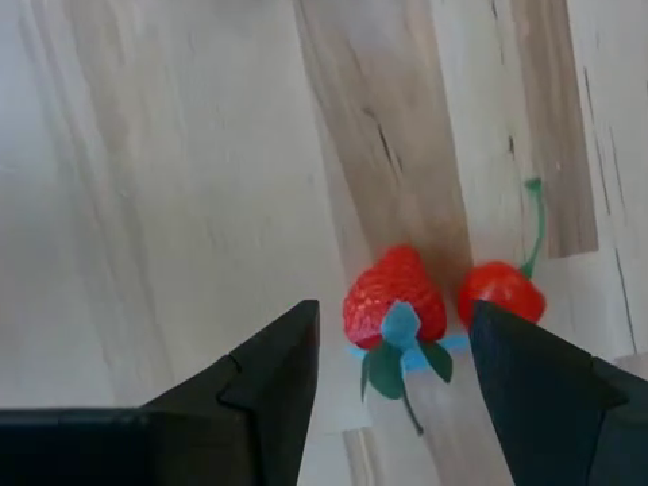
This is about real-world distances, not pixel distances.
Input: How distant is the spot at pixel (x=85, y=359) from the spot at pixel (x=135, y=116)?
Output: ~85 mm
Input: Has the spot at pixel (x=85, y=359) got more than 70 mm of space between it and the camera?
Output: Yep
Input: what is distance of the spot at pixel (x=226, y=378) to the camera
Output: ~67 mm
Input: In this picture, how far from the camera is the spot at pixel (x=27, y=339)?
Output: ~159 mm
